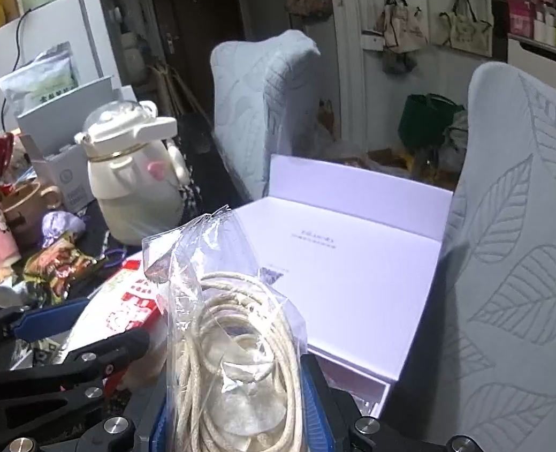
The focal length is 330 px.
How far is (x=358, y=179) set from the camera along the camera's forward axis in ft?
1.19

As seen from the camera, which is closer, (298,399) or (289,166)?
(298,399)

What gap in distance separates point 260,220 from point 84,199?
0.33 metres

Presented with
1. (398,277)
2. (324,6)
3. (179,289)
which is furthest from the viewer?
(324,6)

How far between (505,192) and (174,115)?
0.87 m

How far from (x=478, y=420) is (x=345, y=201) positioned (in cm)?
30.1

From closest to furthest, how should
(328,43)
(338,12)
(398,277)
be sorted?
(398,277), (338,12), (328,43)

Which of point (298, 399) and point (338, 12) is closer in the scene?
point (298, 399)

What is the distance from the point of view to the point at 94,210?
1.548 feet

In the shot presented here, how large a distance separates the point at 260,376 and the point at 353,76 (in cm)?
186.9

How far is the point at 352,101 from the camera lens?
177.6 centimetres

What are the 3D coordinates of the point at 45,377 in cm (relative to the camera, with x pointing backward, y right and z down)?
(-9.7, -9.2, 5.7)

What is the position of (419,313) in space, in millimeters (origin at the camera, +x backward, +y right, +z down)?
(-208, 99, 56)

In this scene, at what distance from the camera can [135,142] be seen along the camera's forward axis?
30.7cm

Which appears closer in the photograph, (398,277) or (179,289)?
(179,289)

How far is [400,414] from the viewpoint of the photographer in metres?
0.36

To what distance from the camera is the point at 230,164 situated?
57.3cm

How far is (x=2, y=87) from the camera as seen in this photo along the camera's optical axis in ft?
1.24

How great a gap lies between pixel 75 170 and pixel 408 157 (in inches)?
75.20

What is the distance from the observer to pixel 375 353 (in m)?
0.17

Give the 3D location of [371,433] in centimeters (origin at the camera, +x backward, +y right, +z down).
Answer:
(-6.9, 2.5, 5.1)

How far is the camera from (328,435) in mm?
70

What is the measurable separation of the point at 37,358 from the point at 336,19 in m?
1.86
